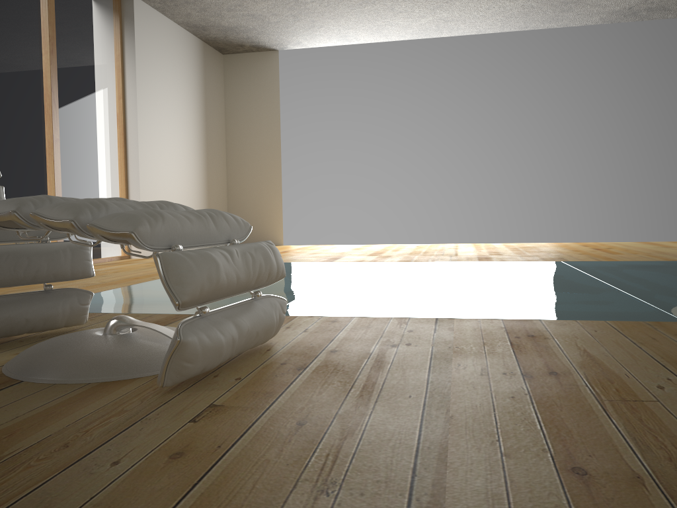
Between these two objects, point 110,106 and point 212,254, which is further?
point 110,106

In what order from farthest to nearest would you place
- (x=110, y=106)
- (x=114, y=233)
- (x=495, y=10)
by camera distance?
(x=495, y=10) → (x=110, y=106) → (x=114, y=233)

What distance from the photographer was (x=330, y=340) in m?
1.74

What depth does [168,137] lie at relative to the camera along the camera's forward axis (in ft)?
19.8

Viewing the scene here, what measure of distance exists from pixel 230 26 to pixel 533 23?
334cm

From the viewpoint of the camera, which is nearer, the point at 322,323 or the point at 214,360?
the point at 214,360

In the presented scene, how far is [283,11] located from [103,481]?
18.9 feet

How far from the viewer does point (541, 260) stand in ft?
14.5

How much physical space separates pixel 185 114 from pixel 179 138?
0.32 metres

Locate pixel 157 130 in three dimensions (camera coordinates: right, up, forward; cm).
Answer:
(-180, 105, 583)

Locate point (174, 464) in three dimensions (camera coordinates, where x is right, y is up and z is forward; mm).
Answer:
(-248, -345, 887)

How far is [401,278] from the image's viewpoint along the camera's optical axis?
11.0 feet

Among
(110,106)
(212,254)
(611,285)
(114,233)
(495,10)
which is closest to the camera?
(114,233)

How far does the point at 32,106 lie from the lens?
4.34 meters

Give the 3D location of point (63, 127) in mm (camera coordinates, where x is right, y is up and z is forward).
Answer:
(-2192, 870, 4677)

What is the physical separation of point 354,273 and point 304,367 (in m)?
2.28

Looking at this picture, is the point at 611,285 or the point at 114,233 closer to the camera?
the point at 114,233

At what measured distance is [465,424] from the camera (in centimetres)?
103

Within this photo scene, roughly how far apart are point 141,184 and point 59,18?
5.10 ft

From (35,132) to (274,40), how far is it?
3.34 metres

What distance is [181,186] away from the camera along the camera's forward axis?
6.32 m

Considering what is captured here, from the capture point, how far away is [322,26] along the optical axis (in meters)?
6.44

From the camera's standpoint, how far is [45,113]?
4.48m
